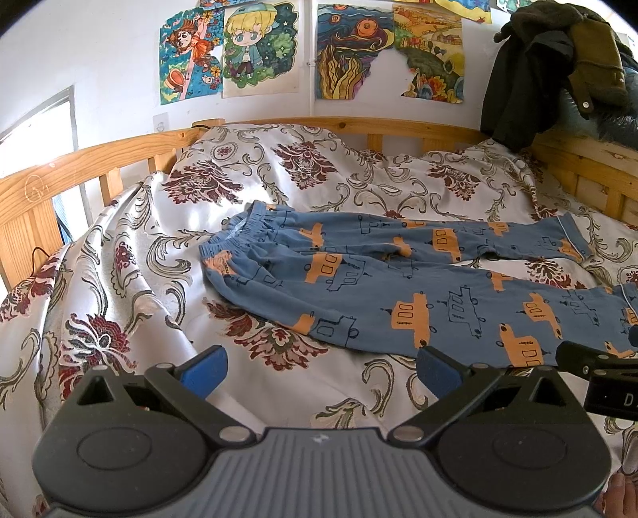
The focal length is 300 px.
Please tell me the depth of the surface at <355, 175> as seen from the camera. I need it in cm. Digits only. 68.4
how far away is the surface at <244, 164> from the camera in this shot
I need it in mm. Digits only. 583
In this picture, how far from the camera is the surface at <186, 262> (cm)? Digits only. 31.7
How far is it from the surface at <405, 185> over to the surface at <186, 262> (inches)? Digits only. 20.4
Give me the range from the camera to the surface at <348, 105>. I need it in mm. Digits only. 851
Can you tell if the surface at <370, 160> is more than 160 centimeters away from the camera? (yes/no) no
